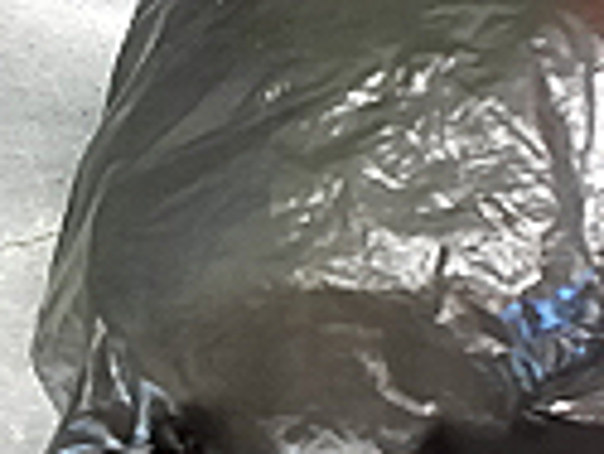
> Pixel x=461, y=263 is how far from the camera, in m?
Around 0.117 metres.
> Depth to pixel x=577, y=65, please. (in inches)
4.8 inches or so.
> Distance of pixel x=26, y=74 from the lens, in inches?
About 8.8 inches.
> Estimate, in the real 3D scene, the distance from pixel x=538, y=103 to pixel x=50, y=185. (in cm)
~23.0 centimetres
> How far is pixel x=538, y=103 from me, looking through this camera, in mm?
Its depth is about 120 millimetres.
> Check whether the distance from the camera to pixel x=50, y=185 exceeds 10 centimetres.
Yes.
